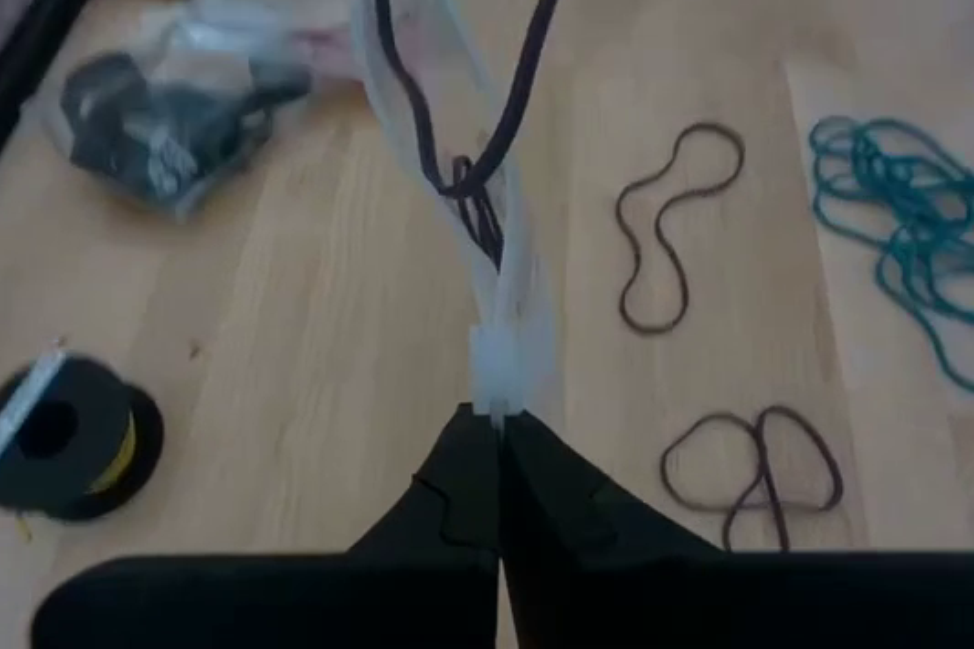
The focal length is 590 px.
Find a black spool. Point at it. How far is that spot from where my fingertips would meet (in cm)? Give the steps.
Where the fingertips would meet: at (497, 428), depth: about 11.0 cm
Black spool: at (70, 468), depth: about 23.6 cm
Ahead = object depth - fingertip depth = 23.6 - 11.0 = 12.6 cm
Right of the fingertips: about -16.0 cm
Down from the fingertips: about 3.9 cm
Total distance = sqrt(ahead^2 + right^2 + down^2) = sqrt(12.6^2 + (-16.0)^2 + 3.9^2) = 20.7 cm
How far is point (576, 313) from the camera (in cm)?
29.3
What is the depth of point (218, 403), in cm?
28.1
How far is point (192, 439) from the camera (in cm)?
27.3
